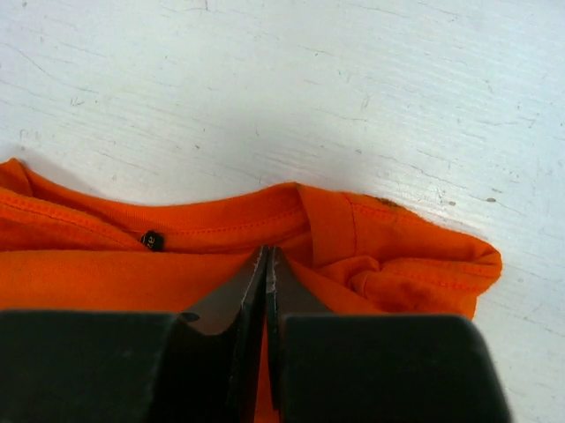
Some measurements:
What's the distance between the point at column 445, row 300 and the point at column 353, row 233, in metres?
0.04 m.
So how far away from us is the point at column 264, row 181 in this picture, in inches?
6 in.
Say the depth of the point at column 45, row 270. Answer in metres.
0.14 m.
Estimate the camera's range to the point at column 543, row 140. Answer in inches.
5 in.
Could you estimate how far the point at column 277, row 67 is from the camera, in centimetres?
15 cm.
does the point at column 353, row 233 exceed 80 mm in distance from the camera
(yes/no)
Yes.
